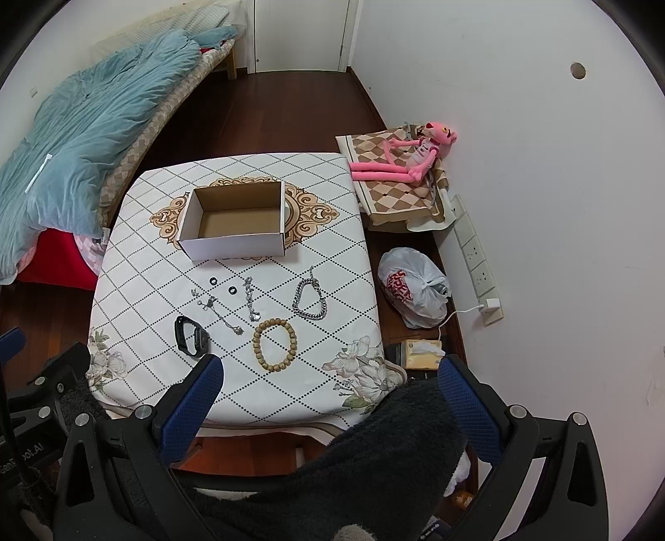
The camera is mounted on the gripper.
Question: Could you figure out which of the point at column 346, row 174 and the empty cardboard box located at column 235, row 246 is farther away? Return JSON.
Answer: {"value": "point at column 346, row 174"}

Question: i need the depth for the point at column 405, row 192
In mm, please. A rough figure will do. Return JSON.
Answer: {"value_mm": 866}

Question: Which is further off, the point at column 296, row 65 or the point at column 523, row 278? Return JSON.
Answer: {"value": "point at column 296, row 65"}

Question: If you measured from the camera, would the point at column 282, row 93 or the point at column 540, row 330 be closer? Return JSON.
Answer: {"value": "point at column 540, row 330"}

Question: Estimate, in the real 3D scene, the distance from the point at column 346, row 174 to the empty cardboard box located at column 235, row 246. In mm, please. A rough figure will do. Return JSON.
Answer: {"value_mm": 315}

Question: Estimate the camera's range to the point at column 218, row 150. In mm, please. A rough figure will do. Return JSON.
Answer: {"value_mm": 1214}

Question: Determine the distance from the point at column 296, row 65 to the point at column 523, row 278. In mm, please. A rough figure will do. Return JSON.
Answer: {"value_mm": 2541}

